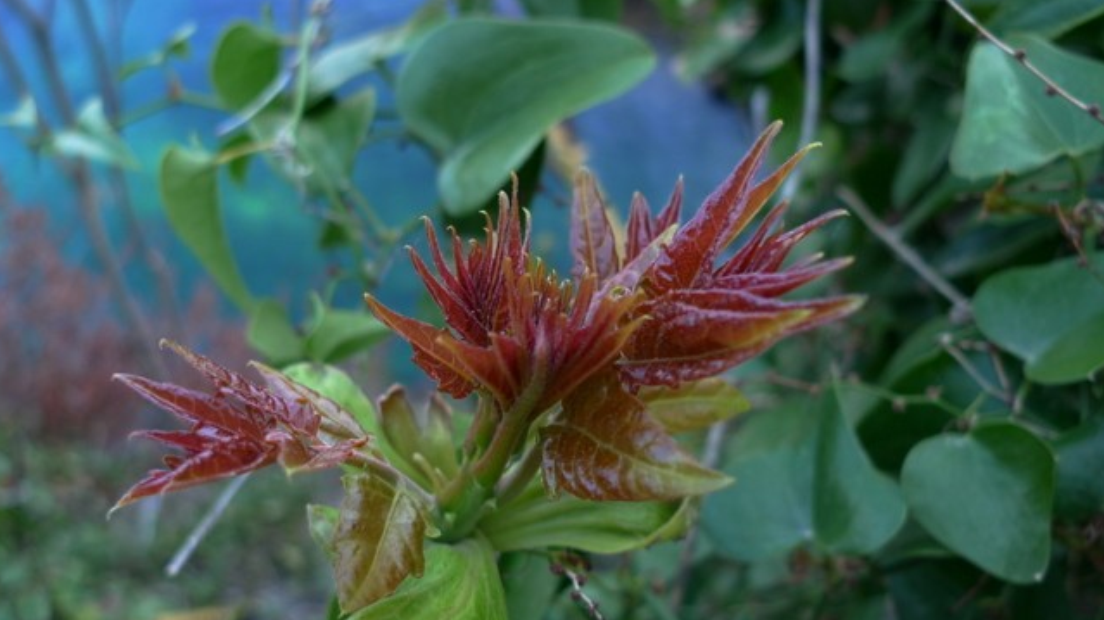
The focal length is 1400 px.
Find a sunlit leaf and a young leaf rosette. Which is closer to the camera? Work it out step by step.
Sunlit leaf: pixel (507, 92), depth ≈ 42.4 cm
Young leaf rosette: pixel (520, 425), depth ≈ 28.1 cm
Depths: 28.1 < 42.4
Closer to the camera: young leaf rosette
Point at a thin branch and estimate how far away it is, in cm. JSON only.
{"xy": [904, 253], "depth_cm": 41.6}
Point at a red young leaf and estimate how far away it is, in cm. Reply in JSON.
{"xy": [617, 451], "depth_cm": 27.2}
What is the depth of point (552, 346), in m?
0.264
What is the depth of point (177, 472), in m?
0.259
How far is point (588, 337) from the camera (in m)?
0.262
